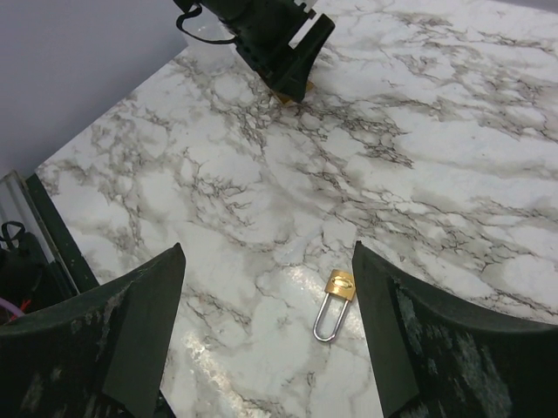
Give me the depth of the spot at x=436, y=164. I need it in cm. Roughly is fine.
Looks like 40 cm.
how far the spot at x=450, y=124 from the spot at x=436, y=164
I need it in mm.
My estimate is 64 mm.
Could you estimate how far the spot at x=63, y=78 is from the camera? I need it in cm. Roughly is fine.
That's 62 cm.
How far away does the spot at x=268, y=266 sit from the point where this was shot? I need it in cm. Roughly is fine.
Depth: 40 cm.
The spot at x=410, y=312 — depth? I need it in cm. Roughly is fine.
Roughly 8 cm.
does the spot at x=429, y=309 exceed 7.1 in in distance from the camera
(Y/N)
N
